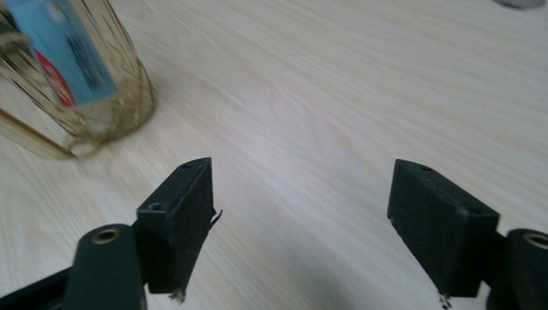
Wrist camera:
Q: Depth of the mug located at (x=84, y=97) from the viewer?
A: 17.8 centimeters
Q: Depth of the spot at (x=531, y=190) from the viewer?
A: 16.4 centimeters
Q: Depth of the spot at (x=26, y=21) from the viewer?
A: 14.2 centimeters
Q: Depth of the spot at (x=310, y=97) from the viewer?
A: 22.1 centimeters
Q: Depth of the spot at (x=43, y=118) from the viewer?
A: 23.3 centimeters
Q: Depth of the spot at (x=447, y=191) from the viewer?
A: 7.6 centimeters
